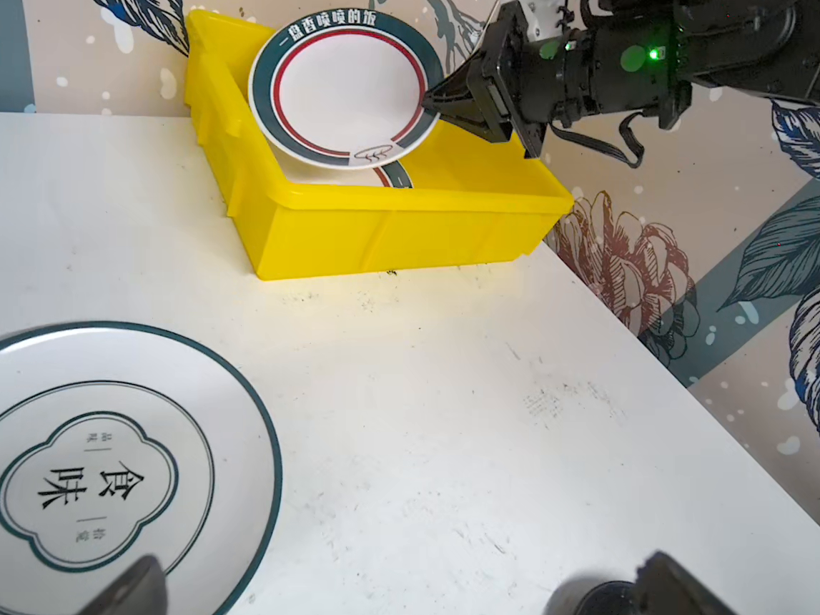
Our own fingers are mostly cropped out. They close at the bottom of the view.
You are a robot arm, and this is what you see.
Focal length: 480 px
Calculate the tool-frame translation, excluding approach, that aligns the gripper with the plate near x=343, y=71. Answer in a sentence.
To center the plate near x=343, y=71 on the tool axis, the gripper moves 48 mm left and 64 mm up.
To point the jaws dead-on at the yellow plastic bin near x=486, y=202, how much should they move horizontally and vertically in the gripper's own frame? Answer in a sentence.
Aligning the claw with the yellow plastic bin near x=486, y=202 in the tool frame takes 89 mm right and 41 mm down.
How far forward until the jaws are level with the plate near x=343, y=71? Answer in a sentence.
In the pointing direction, the distance still to close between the jaws and the plate near x=343, y=71 is 439 mm.
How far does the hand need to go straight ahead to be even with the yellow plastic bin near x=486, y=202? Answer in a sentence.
The forward offset of the yellow plastic bin near x=486, y=202 from the gripper's fingertips along the approach axis is 392 mm.
